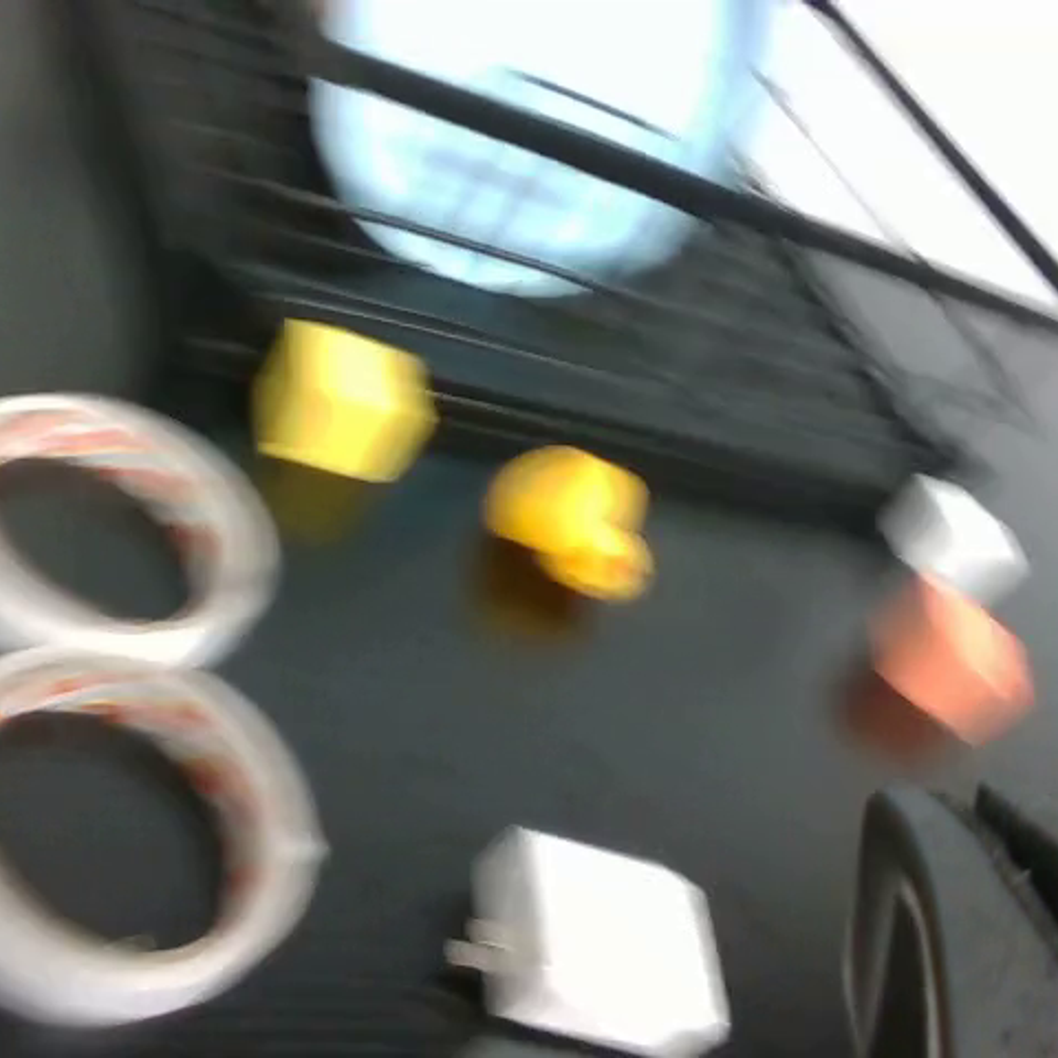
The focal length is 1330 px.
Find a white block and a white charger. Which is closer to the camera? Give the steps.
White block: at (940, 530), depth ~ 64.5 cm
White charger: at (591, 942), depth ~ 35.2 cm
Comparison: 35.2 < 64.5
Closer to the camera: white charger
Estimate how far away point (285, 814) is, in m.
0.37
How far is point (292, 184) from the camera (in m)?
0.56
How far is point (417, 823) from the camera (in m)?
0.39
